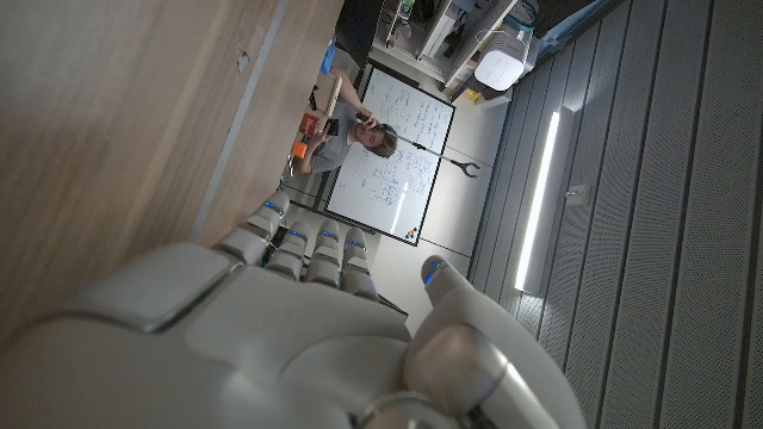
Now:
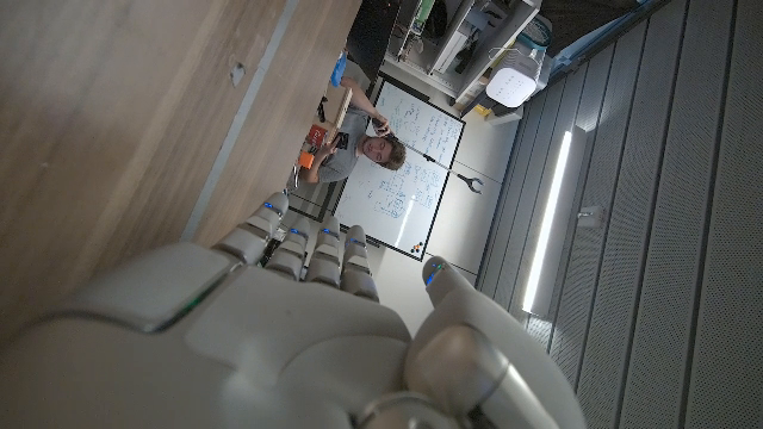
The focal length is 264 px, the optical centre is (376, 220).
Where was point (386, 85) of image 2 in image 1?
[376, 72]
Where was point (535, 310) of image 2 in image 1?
[527, 287]
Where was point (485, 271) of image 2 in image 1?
[479, 252]
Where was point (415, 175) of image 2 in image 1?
[407, 162]
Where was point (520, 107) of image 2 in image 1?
[509, 90]
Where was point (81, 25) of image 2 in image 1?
[132, 22]
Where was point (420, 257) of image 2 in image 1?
[415, 243]
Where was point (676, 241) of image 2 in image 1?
[658, 214]
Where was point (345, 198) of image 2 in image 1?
[339, 187]
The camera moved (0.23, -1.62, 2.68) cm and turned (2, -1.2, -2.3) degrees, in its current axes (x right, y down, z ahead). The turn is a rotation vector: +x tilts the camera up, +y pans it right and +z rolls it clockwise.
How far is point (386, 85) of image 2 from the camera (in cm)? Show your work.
In image 1: (376, 72)
Lens distortion: small, but non-square pixels can throw off triangulation
Depth by eye ≈ 221.2 cm
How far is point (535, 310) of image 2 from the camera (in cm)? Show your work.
In image 1: (527, 287)
Lens distortion: small
Without the rotation = (527, 287) rotated by (-2, 1.2, 2.3) degrees = (533, 304)
Shift in y = 304 - 310 = -6 px, too small to triangulate
Depth by eye ≈ 168.1 cm
